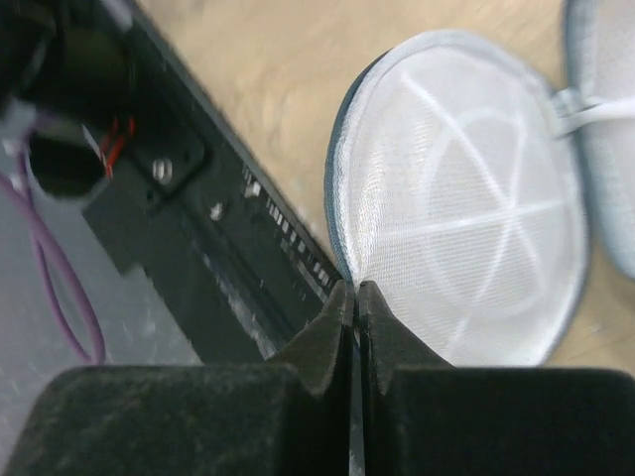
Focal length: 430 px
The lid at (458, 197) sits 16.9cm from the camera.
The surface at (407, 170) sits 15.9cm from the camera.
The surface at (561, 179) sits 20.1cm from the camera.
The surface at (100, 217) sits 34.6cm from the camera.
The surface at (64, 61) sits 27.6cm from the camera.
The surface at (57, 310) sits 36.1cm from the camera.
